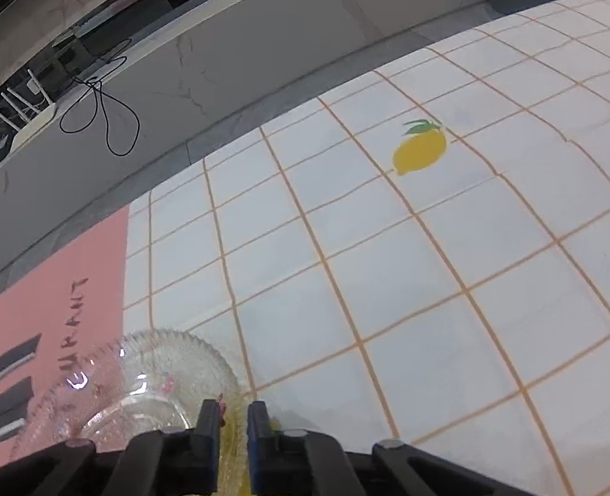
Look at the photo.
Estimate the camera's range to the white router at [31, 110].
I'd estimate 122.2 centimeters.
9 centimeters: is the checked tablecloth at [447, 277] farther than that from the camera? Reply YES or NO.
YES
What's the distance from my viewpoint to the pink placemat at [31, 347]?
Roughly 26.6 centimeters from the viewpoint.
The spot at [286, 72] is how far from the camera?
Close to 125.4 centimeters.
Camera-to-spot at [427, 73] range?
Around 29.0 centimeters.
